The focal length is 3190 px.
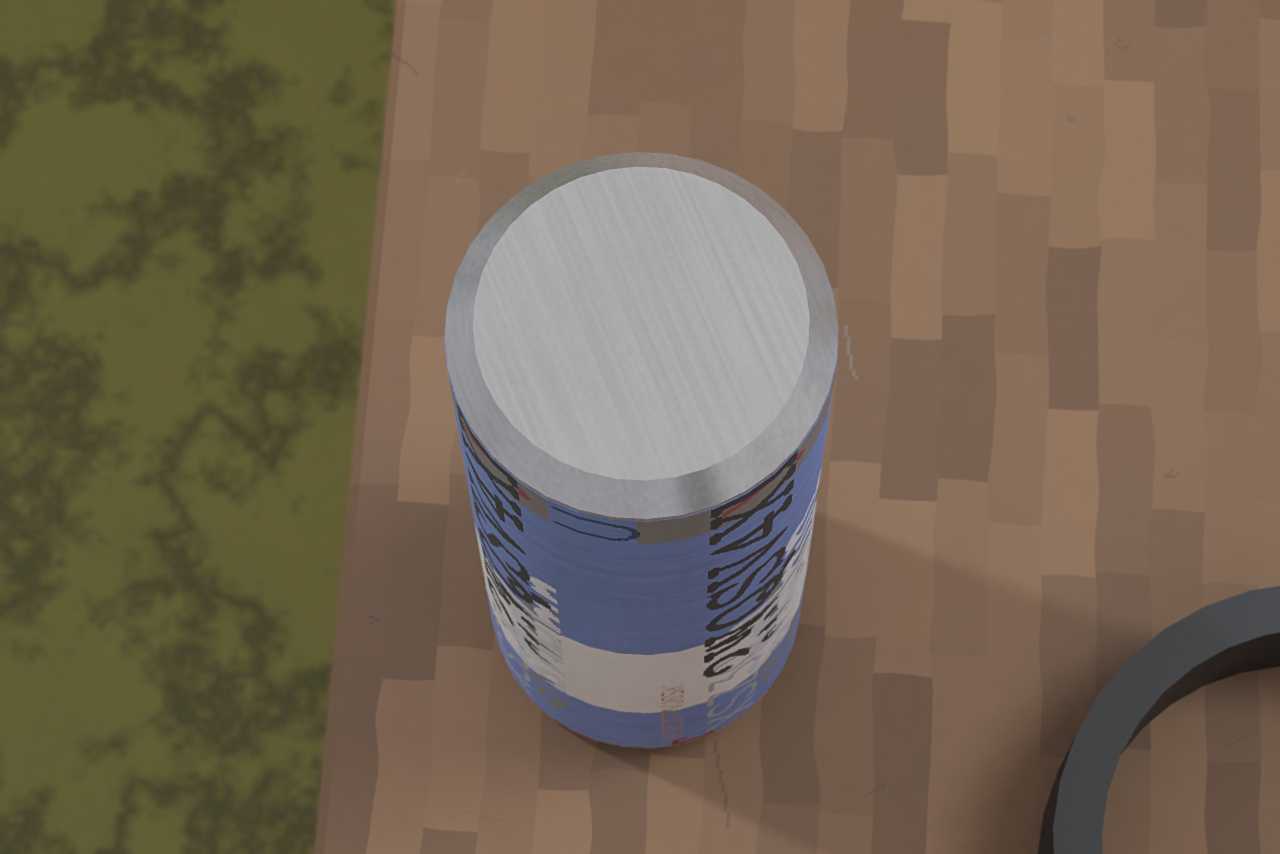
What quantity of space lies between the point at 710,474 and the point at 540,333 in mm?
30

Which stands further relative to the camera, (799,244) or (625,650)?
(625,650)

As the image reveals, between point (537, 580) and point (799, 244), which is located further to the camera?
point (537, 580)

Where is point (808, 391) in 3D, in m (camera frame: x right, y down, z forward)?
(0.022, -0.005, 0.425)

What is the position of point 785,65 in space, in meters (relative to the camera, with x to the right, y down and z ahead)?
(0.027, -0.066, 0.587)

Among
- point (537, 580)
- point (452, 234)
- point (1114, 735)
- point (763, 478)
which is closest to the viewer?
point (763, 478)

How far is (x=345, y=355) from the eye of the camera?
133.9 centimetres

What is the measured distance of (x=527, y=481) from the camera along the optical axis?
0.423 m

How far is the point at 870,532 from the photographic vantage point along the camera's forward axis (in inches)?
21.92

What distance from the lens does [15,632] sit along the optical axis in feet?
4.263

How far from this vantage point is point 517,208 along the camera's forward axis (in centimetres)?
43.3

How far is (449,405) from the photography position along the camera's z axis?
565 millimetres

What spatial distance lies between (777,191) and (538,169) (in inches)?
1.72

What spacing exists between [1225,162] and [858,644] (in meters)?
0.114

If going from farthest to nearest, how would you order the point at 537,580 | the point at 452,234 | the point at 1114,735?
the point at 452,234
the point at 1114,735
the point at 537,580

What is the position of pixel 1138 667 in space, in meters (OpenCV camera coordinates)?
(0.082, 0.039, 0.523)

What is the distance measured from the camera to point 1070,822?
515mm

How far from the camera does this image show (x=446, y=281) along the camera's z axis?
0.573 meters

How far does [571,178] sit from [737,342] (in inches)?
1.29

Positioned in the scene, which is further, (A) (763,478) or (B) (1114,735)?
(B) (1114,735)

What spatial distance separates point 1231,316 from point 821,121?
0.082 meters

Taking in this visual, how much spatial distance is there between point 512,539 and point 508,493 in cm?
2.2

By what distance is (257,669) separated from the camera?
1293 mm
